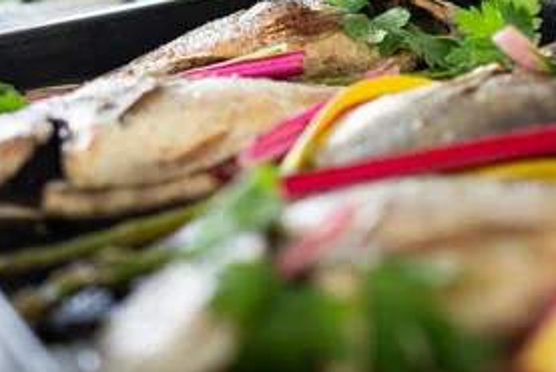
### Where along the depth axis is the green leafy vegetable located at 340,326, counting from the camera?
Somewhere near 48 centimetres.

### If you measured from the camera, would pixel 269,292 or the herb stem located at 91,242 be closer?
That's pixel 269,292.

### Tell me the depth offset from pixel 502,296 to pixel 217,51.
About 26 centimetres.

### From this vantage point, how far off is the cooked vegetable located at 446,159?
The camera is 60 centimetres from the cooked vegetable located at 446,159.

### What's the z-distance of pixel 344,236 from the camera?
Estimated at 52 centimetres.

### Tell me how far it is between the green leafy vegetable located at 340,326 and the herb stem located at 91,242.
Around 14 centimetres.

